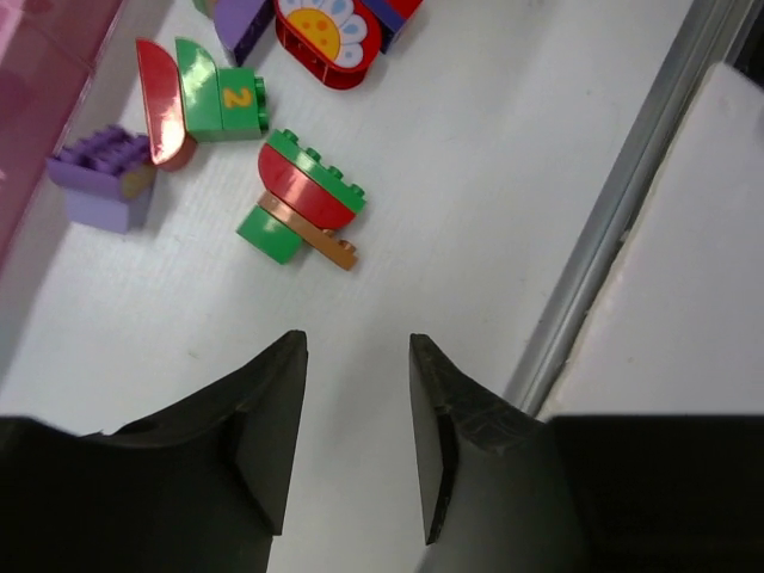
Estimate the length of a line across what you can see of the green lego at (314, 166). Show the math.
Real size ≈ 6.4 cm
Edges: (273, 133), (365, 206)
Size in pixels = √((365 − 273)² + (206 − 133)²) = 117 px
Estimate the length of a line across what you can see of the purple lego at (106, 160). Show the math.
Real size ≈ 4.9 cm
Edges: (62, 149), (154, 173)
Size in pixels = √((154 − 62)² + (173 − 149)²) = 95 px
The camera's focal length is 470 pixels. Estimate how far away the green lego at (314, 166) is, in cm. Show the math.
Distance = focal length × real size ÷ size in pixels = 470 × 6.4 ÷ 117 = 25.7 cm
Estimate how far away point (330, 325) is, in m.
0.303
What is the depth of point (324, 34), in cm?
25.3
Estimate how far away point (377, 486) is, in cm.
32.1
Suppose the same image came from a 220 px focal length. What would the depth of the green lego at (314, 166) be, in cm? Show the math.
Distance = focal length × real size ÷ size in pixels = 220 × 6.4 ÷ 117 = 12.0 cm
